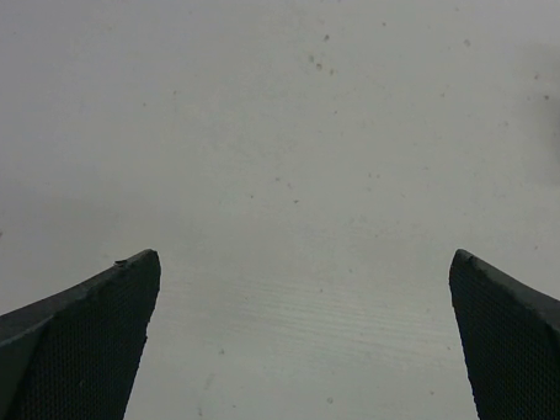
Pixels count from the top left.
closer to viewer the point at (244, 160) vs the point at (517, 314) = point at (517, 314)
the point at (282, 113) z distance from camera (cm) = 45.7
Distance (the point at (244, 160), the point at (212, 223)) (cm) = 6.5
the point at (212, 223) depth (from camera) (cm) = 41.2
